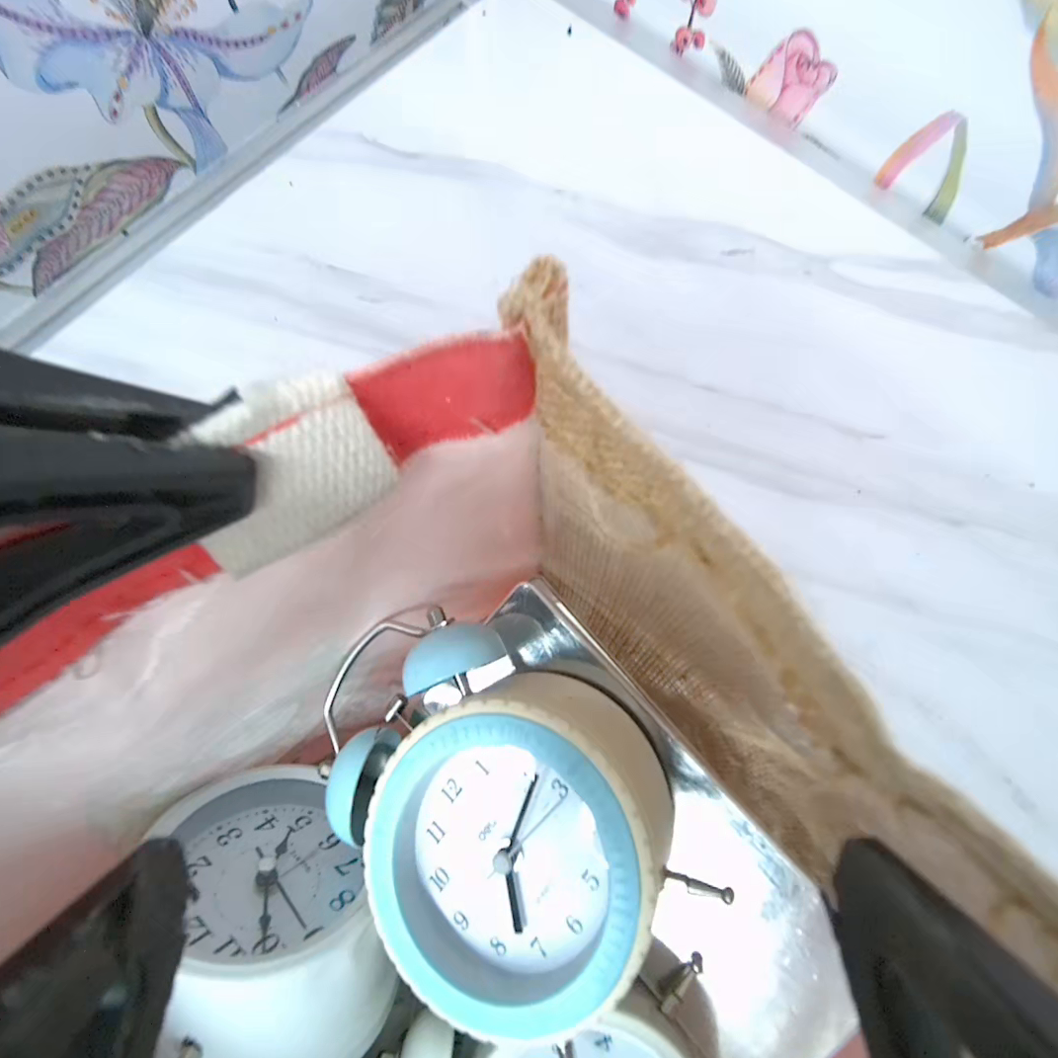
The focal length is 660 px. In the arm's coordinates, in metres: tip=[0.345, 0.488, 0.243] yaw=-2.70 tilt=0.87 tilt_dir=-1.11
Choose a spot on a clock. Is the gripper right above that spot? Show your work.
Clock: pixel (511, 872)
Spot straight below the gripper: (515, 849)
Error right in the picture ≈ 0.000 m
Error up in the picture ≈ -0.005 m
Picture right, in the arm's axes = (cos(yaw), sin(yaw)) = (cos(-2.70), sin(-2.70)) = (-0.904, -0.427)
Picture up, in the arm's axes = (-sin(yaw), cos(yaw)) = (0.427, -0.904)
Move = error right · picture right + error up · picture up = 0.000 · (-0.904, -0.427) + (-0.005) · (0.427, -0.904) = (-0.002, 0.005) m
Goal = tip + move = (0.345, 0.488) + (-0.002, 0.005) = (0.343, 0.493) m
Distance to move = √((-0.002)² + 0.005²) = 0.005 m
Lined up (within 0.02 m)? 0.005 < 0.02, so yes
